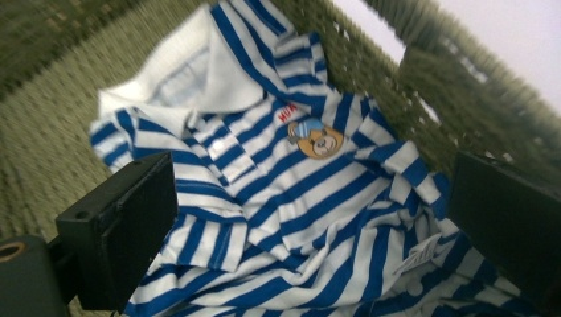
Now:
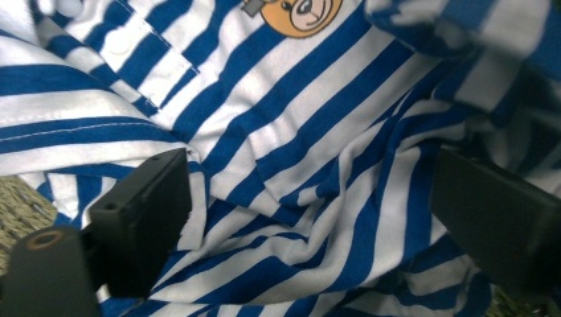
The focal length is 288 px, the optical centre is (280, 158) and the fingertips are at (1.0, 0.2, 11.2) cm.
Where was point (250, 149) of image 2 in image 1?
[278, 216]
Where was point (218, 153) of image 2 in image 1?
[258, 216]
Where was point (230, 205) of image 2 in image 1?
[259, 249]
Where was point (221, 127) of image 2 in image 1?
[263, 200]
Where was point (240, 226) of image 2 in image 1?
[262, 265]
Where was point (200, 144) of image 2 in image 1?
[249, 209]
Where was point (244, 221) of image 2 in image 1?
[265, 262]
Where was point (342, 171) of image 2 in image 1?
[328, 235]
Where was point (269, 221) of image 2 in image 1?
[281, 265]
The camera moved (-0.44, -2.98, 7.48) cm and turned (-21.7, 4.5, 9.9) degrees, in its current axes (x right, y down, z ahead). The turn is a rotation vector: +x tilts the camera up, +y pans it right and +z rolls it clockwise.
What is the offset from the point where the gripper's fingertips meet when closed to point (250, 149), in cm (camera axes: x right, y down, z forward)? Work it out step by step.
Match in image 1: (278, 216)
Lens distortion: small
Without the rotation = (278, 216) rotated by (21.7, -4.5, -9.9) degrees = (256, 108)
Disparity in y = 108 − 149 = -41 px
Pixels from centre = 108 − 158 = -50 px
Depth = (focal length × move down − pixels from centre × move ahead) / disparity = (288 × (-2.98) − (-50) × 7.48) / (-41) = (-858.24 − (-374)) / (-41) = -484.24 / (-41) = 11.8 cm
Right of the camera = (x − centre x) × depth / focal length = (250 − 280) × 11.8 / 288 = -1.2 cm
Down from the camera = (y − centre y) × depth / focal length = (149 − 158) × 11.8 / 288 = -0.4 cm
From the fingertips = (right, down, depth) − fingertips = (-1.2, -0.4, 11.8) − (1.0, 0.2, 11.2) = (-2.2, -0.6, 0.6) cm
Would the fingertips close on that exact spot? maybe
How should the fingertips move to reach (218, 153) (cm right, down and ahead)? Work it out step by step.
Match in image 1: (258, 216)
Lens distortion: small
Without the rotation = (258, 216) rotated by (21.7, -4.5, -9.9) degrees = (236, 111)
Disparity in y = 111 − 153 = -42 px
Pixels from centre = 111 − 158 = -47 px
Depth = (focal length × move down − pixels from centre × move ahead) / disparity = (288 × (-2.98) − (-47) × 7.48) / (-42) = (-858.24 − (-351.56)) / (-42) = -506.68 / (-42) = 12.1 cm
Right of the camera = (x − centre x) × depth / focal length = (218 − 280) × 12.1 / 288 = -2.6 cm
Down from the camera = (y − centre y) × depth / focal length = (153 − 158) × 12.1 / 288 = -0.2 cm
From the fingertips = (right, down, depth) − fingertips = (-2.6, -0.2, 12.1) − (1.0, 0.2, 11.2) = (-3.6, -0.4, 0.9) cm
Would the fingertips close on that exact spot? maybe
